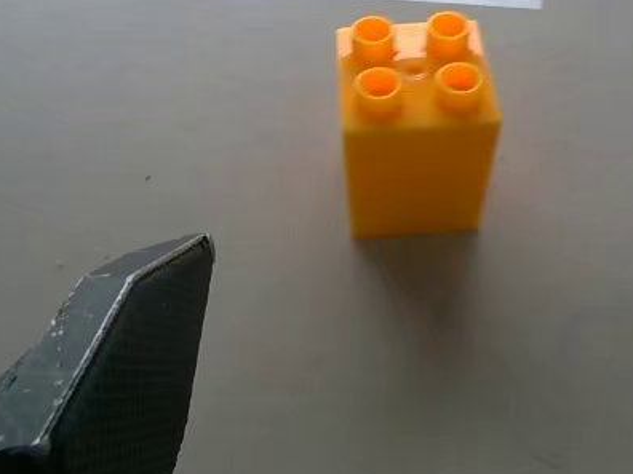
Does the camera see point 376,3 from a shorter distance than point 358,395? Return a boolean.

False

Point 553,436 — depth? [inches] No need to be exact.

4 inches, roughly.

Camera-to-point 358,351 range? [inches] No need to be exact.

Roughly 5 inches.

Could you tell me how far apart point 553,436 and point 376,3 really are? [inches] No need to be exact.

The distance is about 5 inches.

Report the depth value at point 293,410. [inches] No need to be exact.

Roughly 5 inches.

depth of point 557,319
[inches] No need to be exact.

Depth: 5 inches.

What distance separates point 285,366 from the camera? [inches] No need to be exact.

Depth: 5 inches.

